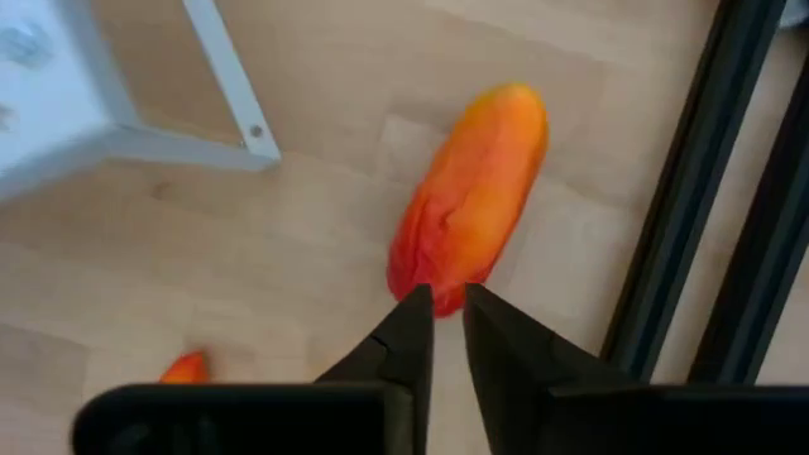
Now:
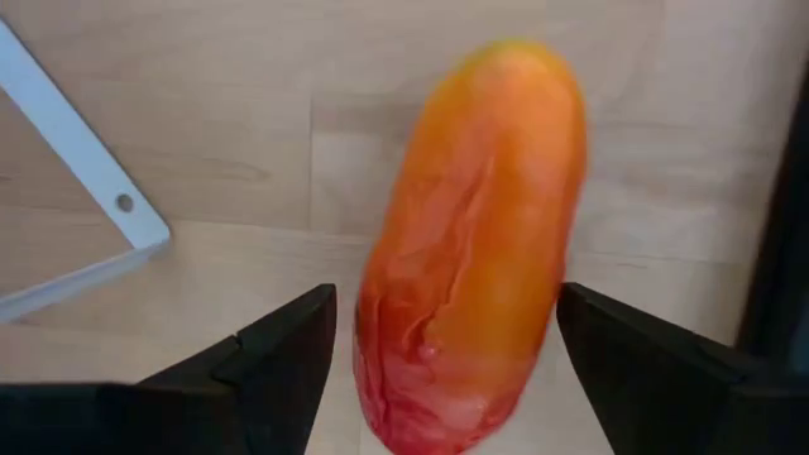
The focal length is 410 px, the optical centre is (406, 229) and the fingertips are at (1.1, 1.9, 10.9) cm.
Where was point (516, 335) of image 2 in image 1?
[496, 231]
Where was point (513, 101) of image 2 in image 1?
[513, 116]
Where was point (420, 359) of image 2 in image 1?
[445, 235]
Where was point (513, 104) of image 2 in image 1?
[513, 117]
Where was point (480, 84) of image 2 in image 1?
[498, 103]
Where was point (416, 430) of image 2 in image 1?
[431, 275]
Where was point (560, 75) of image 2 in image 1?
[539, 103]
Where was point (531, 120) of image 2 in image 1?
[520, 128]
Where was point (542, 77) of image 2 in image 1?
[531, 106]
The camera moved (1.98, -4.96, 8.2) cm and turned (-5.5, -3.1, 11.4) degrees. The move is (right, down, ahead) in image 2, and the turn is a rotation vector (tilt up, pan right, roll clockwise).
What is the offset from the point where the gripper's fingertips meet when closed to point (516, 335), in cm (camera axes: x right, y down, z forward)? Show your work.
In image 1: (496, 231)
Lens distortion: small
Without the rotation = (496, 231) rotated by (5.5, 3.1, -11.4) degrees = (515, 171)
Disparity in y = 171 - 335 = -164 px
Pixels from centre = 171 - 229 = -58 px
Depth = (focal length · move down - pixels from centre · move ahead) / disparity = (410 · (-4.96) - (-58) · 8.2) / (-164) = (-2033.6 - (-475.6)) / (-164) = -1558 / (-164) = 9.5 cm
Right of the camera = (x - centre x) · depth / focal length = (516 - 406) · 9.5 / 410 = 2.5 cm
Down from the camera = (y - centre y) · depth / focal length = (335 - 229) · 9.5 / 410 = 2.5 cm
Offset = (right, down, depth) - fingertips = (2.5, 2.5, 9.5) - (1.1, 1.9, 10.9) = (1.4, 0.6, -1.4) cm
Between the fingers? yes
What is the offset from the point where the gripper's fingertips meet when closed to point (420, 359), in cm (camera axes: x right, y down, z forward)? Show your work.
In image 1: (445, 235)
Lens distortion: small
Without the rotation = (445, 235) rotated by (5.5, 3.1, -11.4) degrees = (464, 186)
Disparity in y = 186 - 359 = -173 px
Pixels from centre = 186 - 229 = -43 px
Depth = (focal length · move down - pixels from centre · move ahead) / disparity = (410 · (-4.96) - (-43) · 8.2) / (-173) = (-2033.6 - (-352.6)) / (-173) = -1681 / (-173) = 9.7 cm
Right of the camera = (x - centre x) · depth / focal length = (420 - 406) · 9.7 / 410 = 0.3 cm
Down from the camera = (y - centre y) · depth / focal length = (359 - 229) · 9.7 / 410 = 3.1 cm
Offset = (right, down, depth) - fingertips = (0.3, 3.1, 9.7) - (1.1, 1.9, 10.9) = (-0.8, 1.2, -1.2) cm
Between the fingers? yes
